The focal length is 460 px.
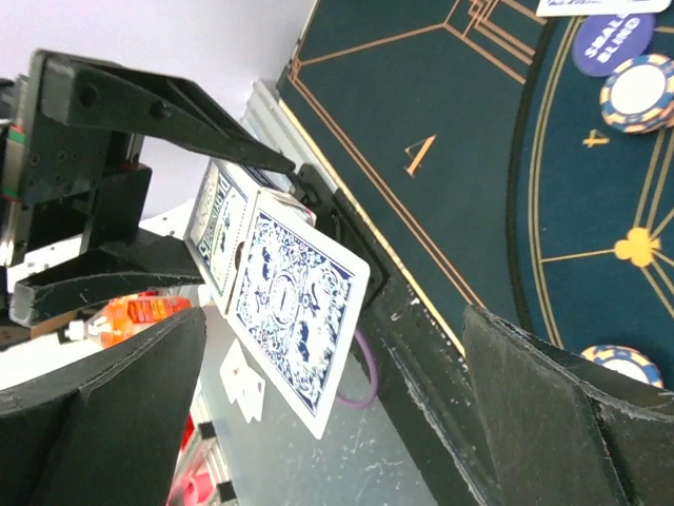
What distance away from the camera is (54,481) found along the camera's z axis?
7.0cm

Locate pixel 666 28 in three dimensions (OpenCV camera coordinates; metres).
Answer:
(0.197, -0.134, 0.274)

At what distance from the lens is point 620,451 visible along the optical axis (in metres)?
0.064

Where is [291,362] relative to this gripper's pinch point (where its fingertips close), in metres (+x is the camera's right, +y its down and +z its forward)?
(-0.014, 0.012, 0.021)

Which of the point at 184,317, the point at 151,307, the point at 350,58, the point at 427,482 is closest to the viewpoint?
the point at 184,317

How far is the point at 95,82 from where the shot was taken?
17.2 centimetres

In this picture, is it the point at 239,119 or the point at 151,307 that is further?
the point at 151,307

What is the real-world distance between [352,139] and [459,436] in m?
0.322

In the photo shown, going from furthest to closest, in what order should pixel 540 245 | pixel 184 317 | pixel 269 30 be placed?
1. pixel 269 30
2. pixel 540 245
3. pixel 184 317

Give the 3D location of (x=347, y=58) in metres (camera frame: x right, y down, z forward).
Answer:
(0.011, -0.220, 0.520)

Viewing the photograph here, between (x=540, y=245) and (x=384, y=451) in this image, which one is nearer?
(x=540, y=245)

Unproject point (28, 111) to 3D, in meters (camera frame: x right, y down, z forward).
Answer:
(-0.115, -0.053, 0.170)

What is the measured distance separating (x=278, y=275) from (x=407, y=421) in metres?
0.311

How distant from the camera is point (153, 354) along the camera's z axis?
107 mm

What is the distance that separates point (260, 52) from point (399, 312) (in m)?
0.430

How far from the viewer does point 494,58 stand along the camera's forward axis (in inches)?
14.58

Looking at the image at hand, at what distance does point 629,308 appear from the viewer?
0.947 ft

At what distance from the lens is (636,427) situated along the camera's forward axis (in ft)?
0.200

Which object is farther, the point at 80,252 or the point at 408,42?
the point at 408,42

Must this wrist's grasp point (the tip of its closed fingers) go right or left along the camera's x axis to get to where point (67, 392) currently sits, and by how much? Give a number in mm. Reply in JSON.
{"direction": "left", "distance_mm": 44}

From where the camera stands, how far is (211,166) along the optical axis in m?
0.254

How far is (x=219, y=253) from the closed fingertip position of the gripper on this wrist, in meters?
0.104

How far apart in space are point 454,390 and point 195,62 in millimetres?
527

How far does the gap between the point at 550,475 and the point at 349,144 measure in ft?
1.514

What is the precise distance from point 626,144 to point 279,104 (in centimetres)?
45.4

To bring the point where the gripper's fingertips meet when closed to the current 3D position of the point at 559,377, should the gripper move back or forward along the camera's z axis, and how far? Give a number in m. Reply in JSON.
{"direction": "back", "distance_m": 0.063}

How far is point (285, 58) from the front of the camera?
668mm
